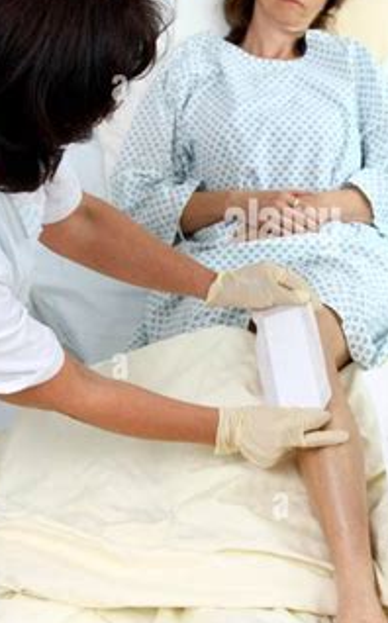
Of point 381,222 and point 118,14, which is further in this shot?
point 381,222

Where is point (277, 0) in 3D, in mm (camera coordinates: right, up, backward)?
(188, 702, -2439)

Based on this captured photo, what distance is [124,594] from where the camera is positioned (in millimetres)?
1481

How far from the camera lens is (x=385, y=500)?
5.36 ft

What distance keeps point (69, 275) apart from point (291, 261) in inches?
22.9

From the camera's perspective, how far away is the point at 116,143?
2.59 m

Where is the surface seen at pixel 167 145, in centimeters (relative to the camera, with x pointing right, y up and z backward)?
(-6, 36, -235)

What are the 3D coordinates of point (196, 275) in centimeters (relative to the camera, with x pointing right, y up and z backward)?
(1, 6, -193)

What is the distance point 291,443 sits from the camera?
62.3 inches

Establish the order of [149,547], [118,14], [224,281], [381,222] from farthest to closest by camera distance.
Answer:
[381,222] → [224,281] → [149,547] → [118,14]

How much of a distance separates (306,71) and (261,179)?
0.30m

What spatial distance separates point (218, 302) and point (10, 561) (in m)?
0.59

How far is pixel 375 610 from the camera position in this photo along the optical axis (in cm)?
147

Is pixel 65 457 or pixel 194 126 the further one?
pixel 194 126

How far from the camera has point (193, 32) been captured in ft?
8.65

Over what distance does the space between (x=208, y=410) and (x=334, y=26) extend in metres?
1.31

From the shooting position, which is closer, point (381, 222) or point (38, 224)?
point (38, 224)

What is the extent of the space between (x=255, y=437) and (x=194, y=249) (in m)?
0.68

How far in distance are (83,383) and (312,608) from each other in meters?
0.44

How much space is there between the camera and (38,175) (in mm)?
1336

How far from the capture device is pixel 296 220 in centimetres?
219

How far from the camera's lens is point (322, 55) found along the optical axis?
245cm

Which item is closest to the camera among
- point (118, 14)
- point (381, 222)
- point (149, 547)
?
point (118, 14)
